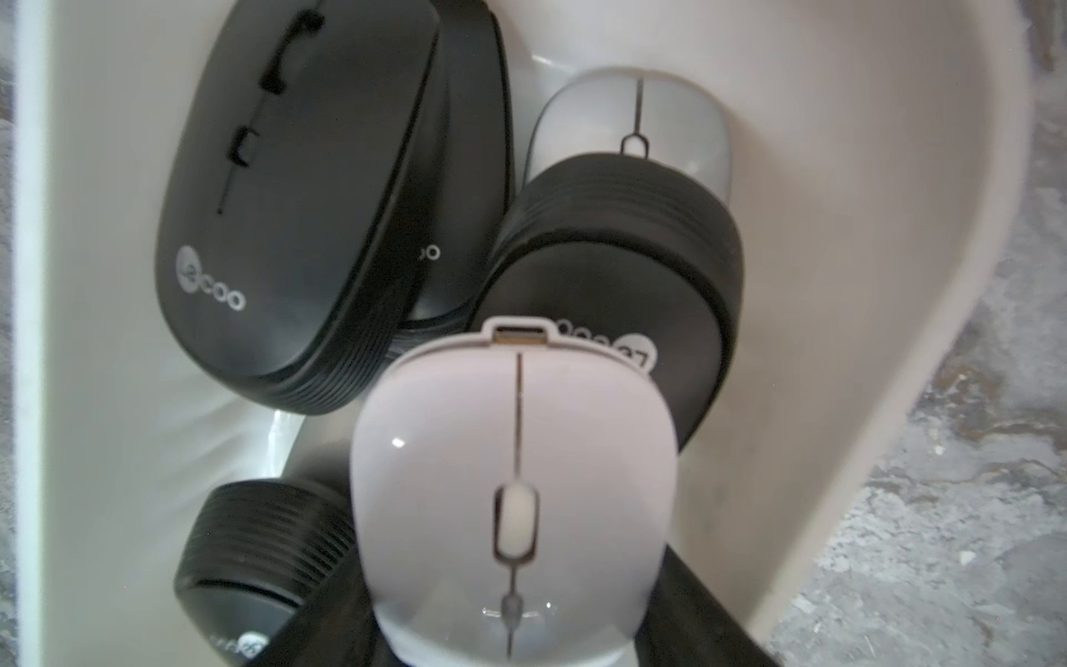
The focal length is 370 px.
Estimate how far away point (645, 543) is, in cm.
6.2
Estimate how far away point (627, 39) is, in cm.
9.6
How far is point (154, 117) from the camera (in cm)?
7.5
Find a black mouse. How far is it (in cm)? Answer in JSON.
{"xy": [302, 188], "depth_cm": 7.2}
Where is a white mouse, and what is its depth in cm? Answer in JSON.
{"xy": [642, 114], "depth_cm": 9.7}
